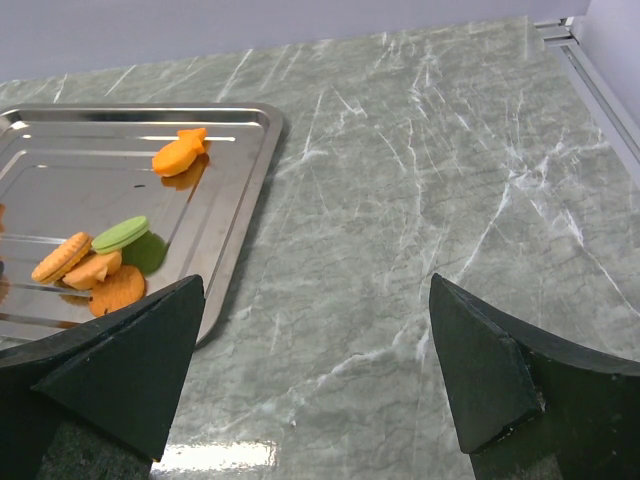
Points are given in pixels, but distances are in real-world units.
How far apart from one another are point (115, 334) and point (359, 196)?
0.249 m

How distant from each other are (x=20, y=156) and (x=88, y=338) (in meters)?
0.431

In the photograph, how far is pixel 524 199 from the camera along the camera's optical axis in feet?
0.985

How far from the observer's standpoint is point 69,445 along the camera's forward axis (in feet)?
0.244

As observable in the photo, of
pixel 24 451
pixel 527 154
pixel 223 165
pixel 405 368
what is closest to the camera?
pixel 24 451

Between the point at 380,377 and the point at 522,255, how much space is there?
0.433ft

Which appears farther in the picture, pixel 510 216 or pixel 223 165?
pixel 223 165

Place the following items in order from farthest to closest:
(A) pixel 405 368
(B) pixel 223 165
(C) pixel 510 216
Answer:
(B) pixel 223 165
(C) pixel 510 216
(A) pixel 405 368

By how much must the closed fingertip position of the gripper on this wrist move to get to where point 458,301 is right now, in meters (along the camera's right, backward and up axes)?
(0.044, 0.033, 0.000)

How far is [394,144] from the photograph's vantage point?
13.81 inches

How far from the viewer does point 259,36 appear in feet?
1.528

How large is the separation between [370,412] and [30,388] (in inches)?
7.63

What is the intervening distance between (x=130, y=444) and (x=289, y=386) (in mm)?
152

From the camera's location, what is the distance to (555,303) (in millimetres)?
251

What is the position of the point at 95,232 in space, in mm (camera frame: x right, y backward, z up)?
(-198, -332, 5)

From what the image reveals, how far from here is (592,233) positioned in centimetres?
27.6

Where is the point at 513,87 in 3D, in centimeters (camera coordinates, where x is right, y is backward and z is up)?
(18.0, -37.8, 14.6)

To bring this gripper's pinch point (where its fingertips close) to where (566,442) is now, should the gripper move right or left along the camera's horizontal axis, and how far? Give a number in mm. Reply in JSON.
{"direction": "right", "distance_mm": 44}

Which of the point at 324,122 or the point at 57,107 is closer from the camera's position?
the point at 324,122

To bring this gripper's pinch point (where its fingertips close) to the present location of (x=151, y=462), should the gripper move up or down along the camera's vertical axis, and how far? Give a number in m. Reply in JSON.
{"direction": "down", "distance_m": 0.044}

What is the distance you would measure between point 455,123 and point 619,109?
0.528ft

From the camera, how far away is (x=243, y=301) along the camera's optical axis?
0.278 m

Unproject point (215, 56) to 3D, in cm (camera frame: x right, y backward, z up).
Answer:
(-13.7, -47.7, 22.2)

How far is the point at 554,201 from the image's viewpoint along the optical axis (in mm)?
296

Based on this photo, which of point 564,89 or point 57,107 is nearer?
point 564,89

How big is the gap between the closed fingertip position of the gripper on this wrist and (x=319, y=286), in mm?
130

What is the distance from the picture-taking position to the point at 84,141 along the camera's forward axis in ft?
1.339
